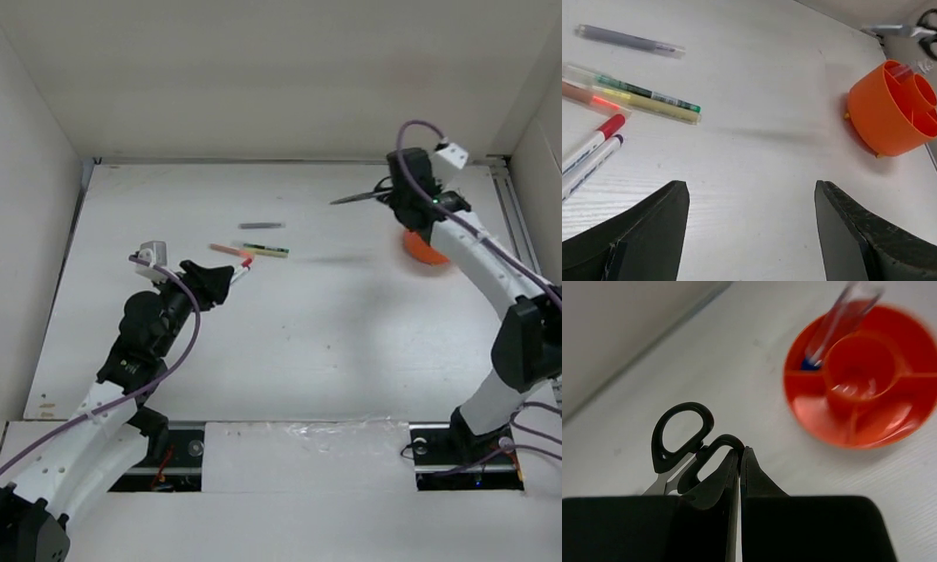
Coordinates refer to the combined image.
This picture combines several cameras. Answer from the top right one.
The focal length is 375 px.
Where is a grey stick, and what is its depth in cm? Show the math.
Pixel: (628, 38)
Opposite edges: (574, 29), (683, 54)
Span in the image = sqrt((683 - 574)^2 + (54 - 29)^2) = 112 px
Actual span: about 12.2 cm
Distance from the camera = focal length * actual span / span in the image = 375 * 12.2 / 112 = 40.8 cm
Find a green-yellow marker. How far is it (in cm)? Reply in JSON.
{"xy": [643, 94], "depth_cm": 38.3}
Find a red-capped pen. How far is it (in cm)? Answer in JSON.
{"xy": [568, 163], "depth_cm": 30.6}
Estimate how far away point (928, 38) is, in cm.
44.2
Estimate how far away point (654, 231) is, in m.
0.105
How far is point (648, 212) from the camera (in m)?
0.106
